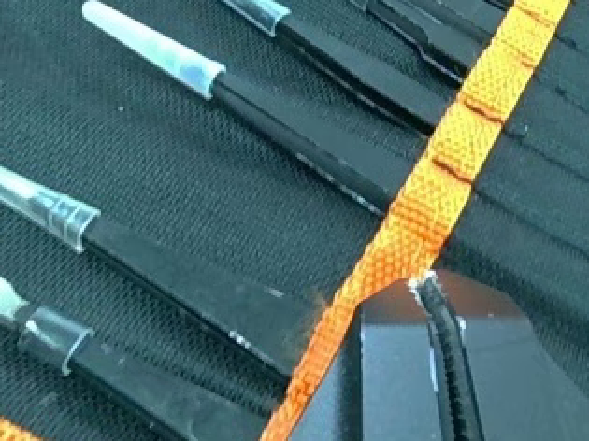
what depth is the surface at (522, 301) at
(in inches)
In camera coordinates, the surface at (522, 301) has a depth of 4 inches.
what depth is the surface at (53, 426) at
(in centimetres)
The surface at (53, 426) sits 10 centimetres from the camera.
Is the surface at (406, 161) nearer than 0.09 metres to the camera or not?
No.
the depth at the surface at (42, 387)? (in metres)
The surface at (42, 387) sits 0.10 metres from the camera.
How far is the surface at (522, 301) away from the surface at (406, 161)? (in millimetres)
Straight-line distance, the surface at (522, 301) to the surface at (406, 161): 30 millimetres.
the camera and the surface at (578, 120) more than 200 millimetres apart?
No.
